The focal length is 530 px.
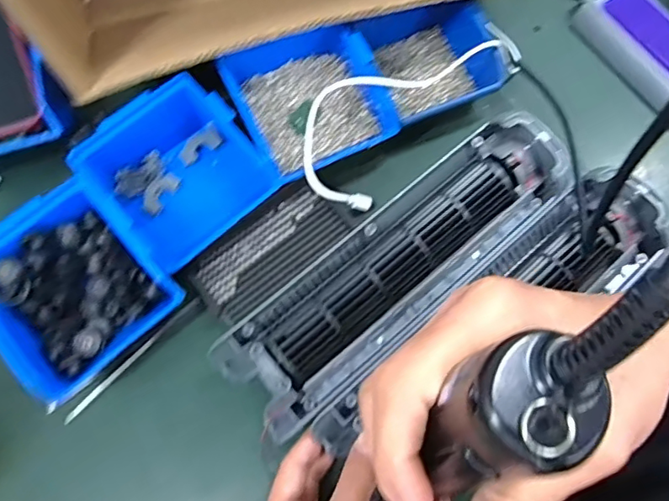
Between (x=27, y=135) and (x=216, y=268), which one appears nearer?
(x=216, y=268)

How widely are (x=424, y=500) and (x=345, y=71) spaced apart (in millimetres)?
408

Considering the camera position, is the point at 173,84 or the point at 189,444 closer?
the point at 189,444

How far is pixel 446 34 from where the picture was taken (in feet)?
1.738

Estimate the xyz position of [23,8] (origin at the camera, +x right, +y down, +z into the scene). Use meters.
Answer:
(-0.219, -0.173, 0.403)

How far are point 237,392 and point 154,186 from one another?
0.666ft

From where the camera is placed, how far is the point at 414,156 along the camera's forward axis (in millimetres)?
503

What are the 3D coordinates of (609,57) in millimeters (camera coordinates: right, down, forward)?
(279, -196, 504)

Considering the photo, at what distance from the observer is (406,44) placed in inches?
20.79

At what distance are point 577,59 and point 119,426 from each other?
0.546 metres

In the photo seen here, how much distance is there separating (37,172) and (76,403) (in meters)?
0.230

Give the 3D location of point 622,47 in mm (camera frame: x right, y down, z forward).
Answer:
(287, -202, 493)

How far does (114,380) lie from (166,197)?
0.532 feet

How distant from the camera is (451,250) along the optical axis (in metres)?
0.409

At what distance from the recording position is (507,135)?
44.0cm

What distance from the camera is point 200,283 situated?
1.498 feet

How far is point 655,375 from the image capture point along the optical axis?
0.612ft

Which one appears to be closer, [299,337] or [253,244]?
[299,337]

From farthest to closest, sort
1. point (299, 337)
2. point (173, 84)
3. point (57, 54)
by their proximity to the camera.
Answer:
point (173, 84), point (57, 54), point (299, 337)

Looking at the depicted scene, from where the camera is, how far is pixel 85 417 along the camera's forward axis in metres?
0.455

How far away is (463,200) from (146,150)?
0.288 meters

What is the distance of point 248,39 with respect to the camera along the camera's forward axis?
0.451 m

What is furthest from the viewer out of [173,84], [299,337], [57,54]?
[173,84]
